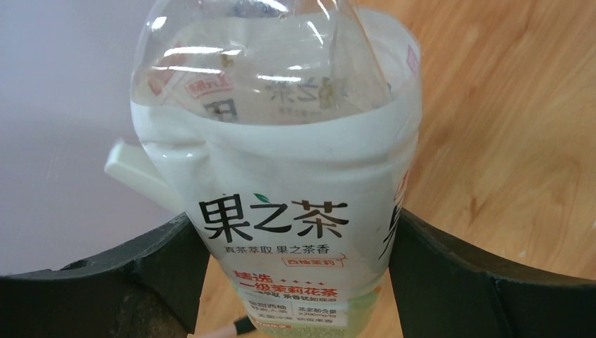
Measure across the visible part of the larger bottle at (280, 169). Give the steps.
Real size ≈ 7.3 cm
Edges: (158, 169), (407, 169)
Size in the image = 407 - 158 = 249 px
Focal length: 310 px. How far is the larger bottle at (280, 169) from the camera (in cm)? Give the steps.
Depth = focal length × real size / size in the image = 310 × 7.3 / 249 = 9.1 cm
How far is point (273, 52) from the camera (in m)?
0.087
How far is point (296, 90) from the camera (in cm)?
8.6
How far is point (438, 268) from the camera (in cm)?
9.1
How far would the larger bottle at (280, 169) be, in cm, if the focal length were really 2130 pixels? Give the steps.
Depth = focal length × real size / size in the image = 2130 × 7.3 / 249 = 62.4 cm
